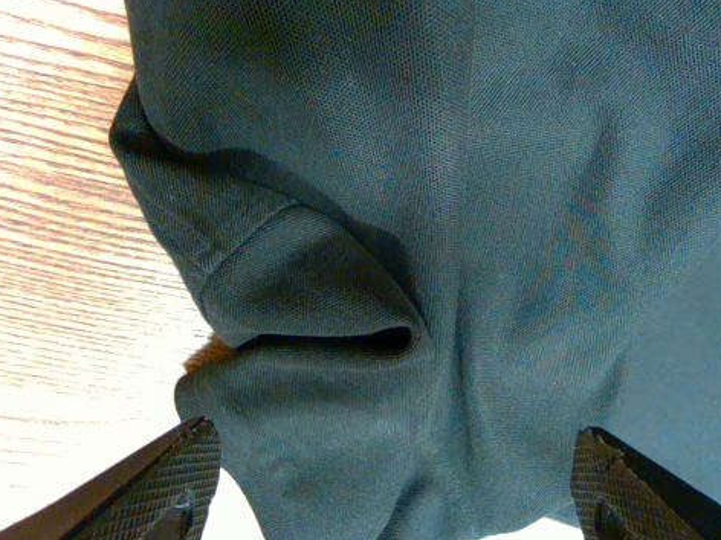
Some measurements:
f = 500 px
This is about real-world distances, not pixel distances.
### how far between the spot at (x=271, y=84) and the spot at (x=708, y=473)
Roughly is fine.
approximately 25 centimeters

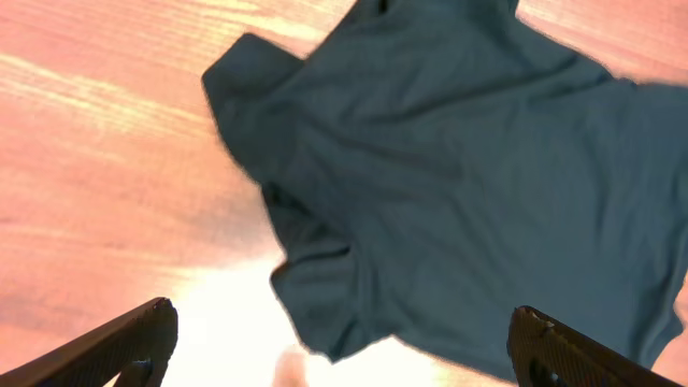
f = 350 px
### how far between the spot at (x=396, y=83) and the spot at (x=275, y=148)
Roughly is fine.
approximately 15 centimeters

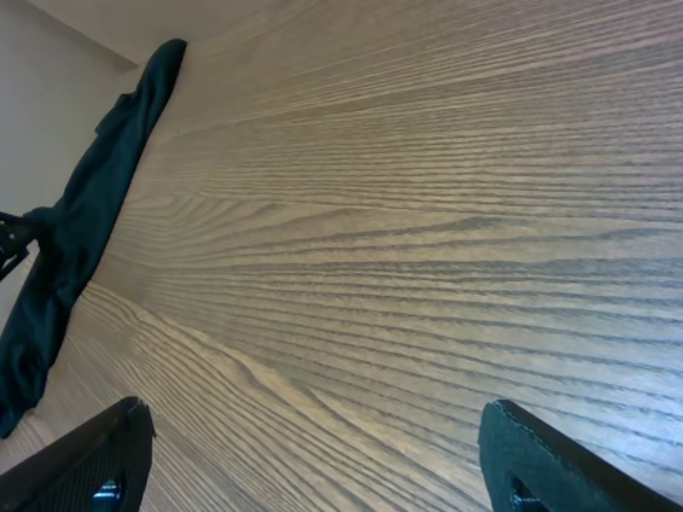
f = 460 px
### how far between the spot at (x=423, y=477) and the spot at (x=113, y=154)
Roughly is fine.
approximately 61 centimeters

